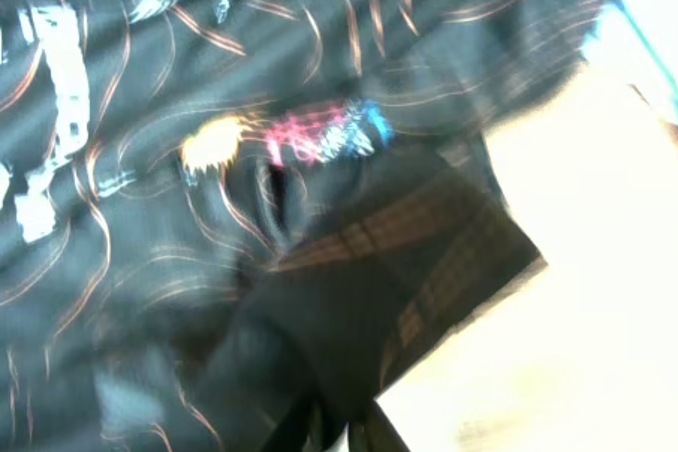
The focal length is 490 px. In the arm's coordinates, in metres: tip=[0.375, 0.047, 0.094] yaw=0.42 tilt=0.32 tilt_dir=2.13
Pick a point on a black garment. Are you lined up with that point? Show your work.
Black garment: pixel (204, 229)
Where the gripper would land: (346, 303)
Gap right in the picture: about -0.058 m
Gap up in the picture: about 0.029 m
Picture right, in the arm's axes = (cos(yaw), sin(yaw)) = (cos(0.42), sin(0.42)) = (0.913, 0.408)
Picture up, in the arm's axes = (-sin(yaw), cos(yaw)) = (-0.408, 0.913)
Move = gap right * picture right + gap up * picture up = -0.058 * (0.913, 0.408) + 0.029 * (-0.408, 0.913) = (-0.065, 0.003) m
Goal = tip + move = (0.375, 0.047) + (-0.065, 0.003) = (0.310, 0.050) m
Length of the move = sqrt((-0.065)^2 + 0.003^2) = 0.065 m
Lined up (within 0.02 m)? 0.065 >= 0.02, so no
